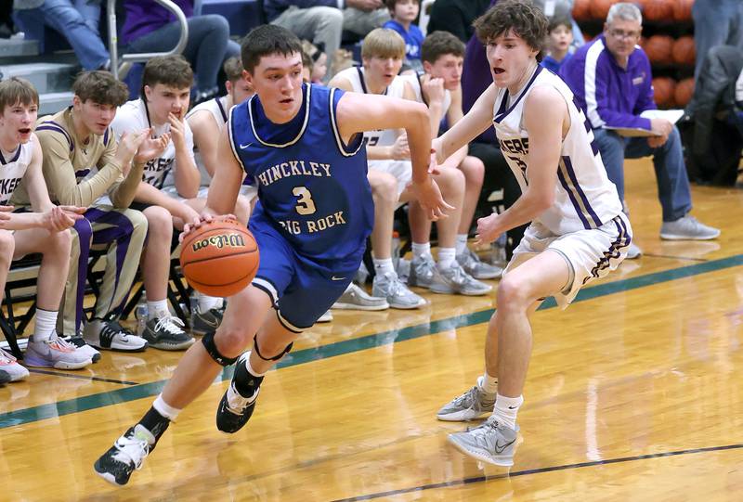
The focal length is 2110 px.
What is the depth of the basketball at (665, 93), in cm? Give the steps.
Endpoints: (663, 76), (663, 107)
Real size ≈ 32.6 cm
Size in the image = 107 - 76 = 31 px
Distance from the camera = focal length × real size / size in the image = 2110 × 32.6 / 31 = 2218.9 cm
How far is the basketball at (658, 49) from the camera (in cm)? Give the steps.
Endpoints: (643, 47), (672, 47)
Real size ≈ 30.5 cm
Size in the image = 672 - 643 = 29 px
Distance from the camera = focal length × real size / size in the image = 2110 × 30.5 / 29 = 2219.1 cm
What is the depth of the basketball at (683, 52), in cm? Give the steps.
Endpoints: (683, 36), (683, 64)
Real size ≈ 29.1 cm
Size in the image = 64 - 36 = 28 px
Distance from the camera = focal length × real size / size in the image = 2110 × 29.1 / 28 = 2192.9 cm
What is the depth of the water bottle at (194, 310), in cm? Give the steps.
Endpoints: (193, 290), (193, 329)
Real size ≈ 21.6 cm
Size in the image = 329 - 290 = 39 px
Distance from the camera = focal length × real size / size in the image = 2110 × 21.6 / 39 = 1168.6 cm
